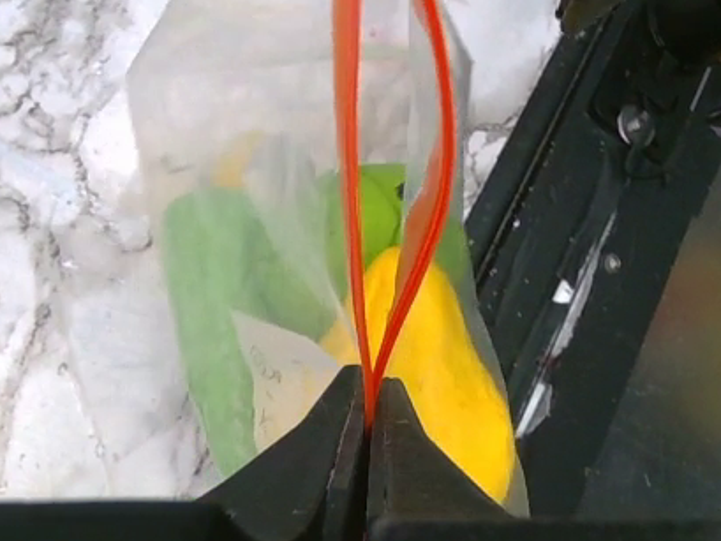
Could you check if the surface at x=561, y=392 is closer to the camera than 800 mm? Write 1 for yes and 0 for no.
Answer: 1
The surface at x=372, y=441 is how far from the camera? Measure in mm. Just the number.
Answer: 105
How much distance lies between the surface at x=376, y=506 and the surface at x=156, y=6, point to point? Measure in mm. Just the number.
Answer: 363
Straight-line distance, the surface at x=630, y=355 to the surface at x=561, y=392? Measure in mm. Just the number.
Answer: 61
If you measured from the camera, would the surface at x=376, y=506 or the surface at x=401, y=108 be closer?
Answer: surface at x=376, y=506
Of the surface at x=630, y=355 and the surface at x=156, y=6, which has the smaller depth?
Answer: surface at x=156, y=6
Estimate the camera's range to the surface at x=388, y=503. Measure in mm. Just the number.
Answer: 78
